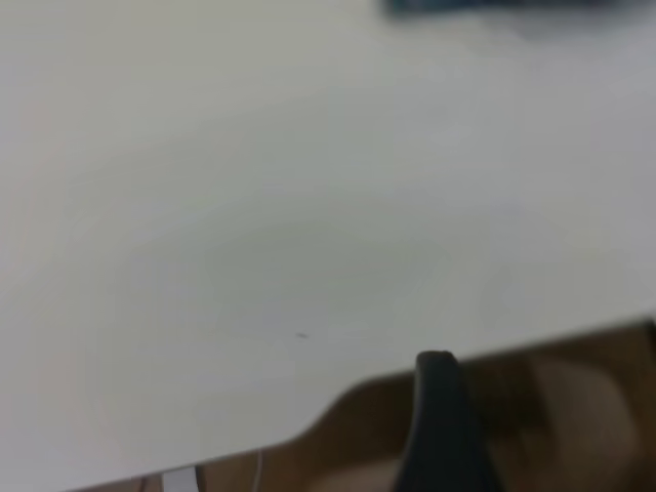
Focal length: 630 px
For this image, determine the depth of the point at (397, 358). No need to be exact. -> 37cm.
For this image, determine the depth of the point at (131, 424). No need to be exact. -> 35cm.
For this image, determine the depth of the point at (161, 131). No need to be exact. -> 43cm.
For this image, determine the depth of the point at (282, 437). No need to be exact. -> 35cm.
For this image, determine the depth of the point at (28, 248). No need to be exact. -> 40cm.
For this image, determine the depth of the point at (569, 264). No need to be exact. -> 40cm.
